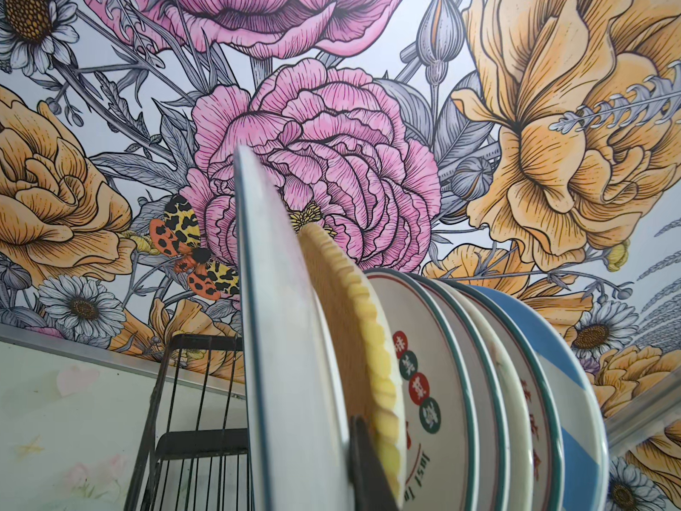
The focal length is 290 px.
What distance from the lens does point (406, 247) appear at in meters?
0.410

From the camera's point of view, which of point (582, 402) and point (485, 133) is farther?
point (485, 133)

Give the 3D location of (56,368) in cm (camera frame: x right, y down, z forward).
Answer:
(-43.5, 16.1, 41.7)

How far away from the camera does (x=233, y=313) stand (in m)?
0.456

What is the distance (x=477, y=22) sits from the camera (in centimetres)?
30.4

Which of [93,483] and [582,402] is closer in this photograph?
[582,402]

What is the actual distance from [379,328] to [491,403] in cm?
8.5

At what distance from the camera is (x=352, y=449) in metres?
0.076

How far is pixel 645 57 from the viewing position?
1.049ft

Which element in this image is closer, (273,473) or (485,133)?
(273,473)

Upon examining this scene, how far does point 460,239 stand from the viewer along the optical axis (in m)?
0.406

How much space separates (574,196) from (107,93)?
572mm

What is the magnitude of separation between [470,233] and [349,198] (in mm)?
175

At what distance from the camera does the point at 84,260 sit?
411mm

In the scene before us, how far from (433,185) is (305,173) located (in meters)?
0.163

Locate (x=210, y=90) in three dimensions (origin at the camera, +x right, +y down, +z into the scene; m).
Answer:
(-0.144, -0.170, 0.322)

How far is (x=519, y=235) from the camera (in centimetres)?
40.4
